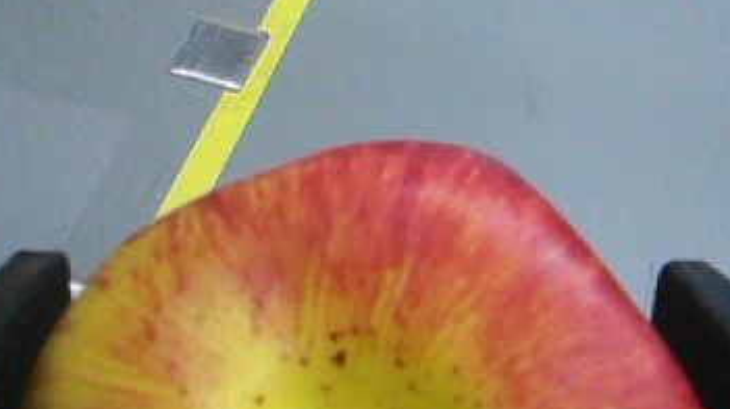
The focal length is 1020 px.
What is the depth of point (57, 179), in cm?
139.8
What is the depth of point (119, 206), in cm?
136.5
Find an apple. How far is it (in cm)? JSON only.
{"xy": [358, 383], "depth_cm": 10.3}
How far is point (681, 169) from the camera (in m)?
1.35
